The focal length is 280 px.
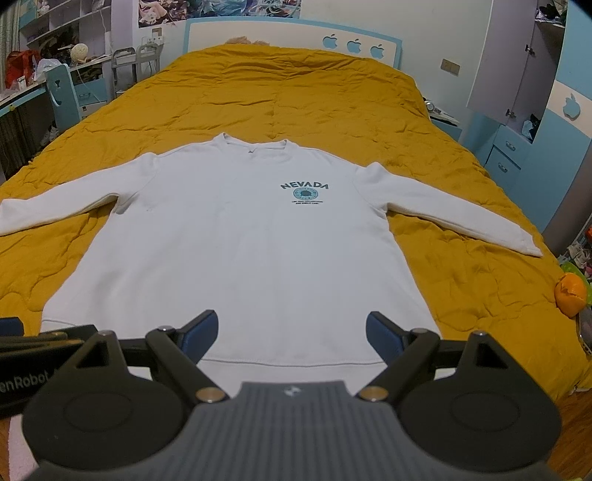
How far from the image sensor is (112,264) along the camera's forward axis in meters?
0.319

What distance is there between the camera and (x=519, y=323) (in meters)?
0.306

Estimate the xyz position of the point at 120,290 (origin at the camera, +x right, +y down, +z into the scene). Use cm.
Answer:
(-21.1, 4.9, 29.0)

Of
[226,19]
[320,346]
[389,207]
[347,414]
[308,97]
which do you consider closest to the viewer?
[347,414]

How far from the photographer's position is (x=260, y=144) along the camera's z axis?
0.650 metres

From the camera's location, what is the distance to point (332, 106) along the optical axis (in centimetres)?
107.1

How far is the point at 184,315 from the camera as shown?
284 mm

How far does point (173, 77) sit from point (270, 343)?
5.232ft

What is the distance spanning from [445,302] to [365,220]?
197 mm

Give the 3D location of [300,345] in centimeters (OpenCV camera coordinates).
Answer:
(0.8, 9.7, 27.5)

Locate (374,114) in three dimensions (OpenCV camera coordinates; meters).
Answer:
(0.344, -0.577, 1.045)

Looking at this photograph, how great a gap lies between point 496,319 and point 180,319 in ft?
1.343

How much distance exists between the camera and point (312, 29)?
5.010ft

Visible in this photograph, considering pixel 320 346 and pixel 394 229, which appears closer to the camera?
pixel 320 346

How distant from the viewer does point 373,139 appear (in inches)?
31.33

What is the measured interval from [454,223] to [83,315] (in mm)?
620

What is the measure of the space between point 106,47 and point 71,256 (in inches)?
86.29

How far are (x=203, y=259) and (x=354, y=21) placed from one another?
207.7cm

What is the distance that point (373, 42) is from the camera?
1.540 m

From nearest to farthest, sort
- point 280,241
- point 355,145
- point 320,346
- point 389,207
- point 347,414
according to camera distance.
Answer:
point 347,414 → point 320,346 → point 280,241 → point 389,207 → point 355,145

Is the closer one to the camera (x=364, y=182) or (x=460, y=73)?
(x=364, y=182)

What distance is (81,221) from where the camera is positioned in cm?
38.7

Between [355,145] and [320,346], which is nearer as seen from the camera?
[320,346]
